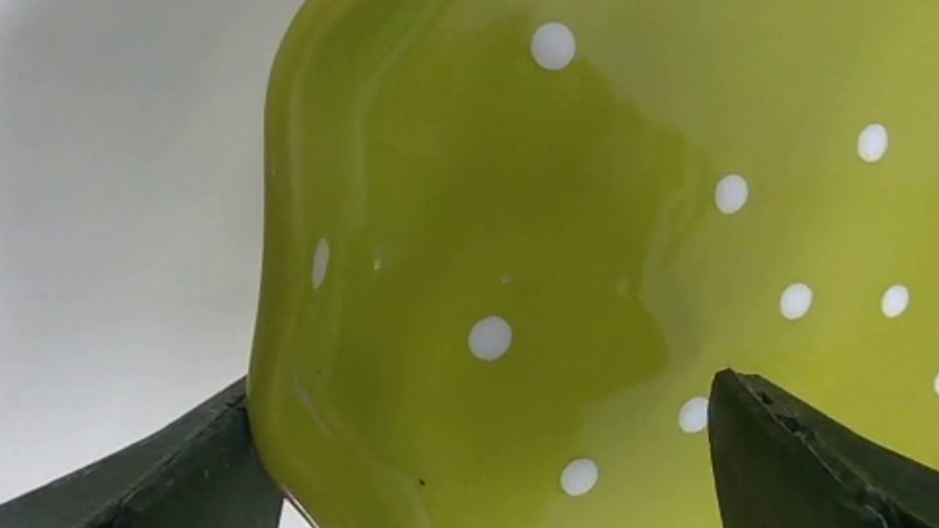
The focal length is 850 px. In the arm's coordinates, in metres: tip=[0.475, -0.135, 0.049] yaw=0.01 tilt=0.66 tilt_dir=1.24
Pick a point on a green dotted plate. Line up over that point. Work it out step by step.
Green dotted plate: at (731, 79)
Where the gripper would land: (504, 376)
Error right in the image: about 0.045 m
Error up in the image: about 0.052 m
Image right, in the arm's axes = (cos(yaw), sin(yaw)) = (cos(0.01), sin(0.01)) = (1.000, 0.010)
Image up, in the arm's axes = (-sin(yaw), cos(yaw)) = (-0.010, 1.000)
Move = error right * image right + error up * image up = 0.045 * (1.000, 0.010) + 0.052 * (-0.010, 1.000) = (0.044, 0.052) m
Target = tip + move = (0.475, -0.135) + (0.044, 0.052) = (0.519, -0.083) m
Length of the move = sqrt(0.044^2 + 0.052^2) = 0.068 m
Lined up before the move (within 0.02 m)? 0.068 >= 0.02, so no
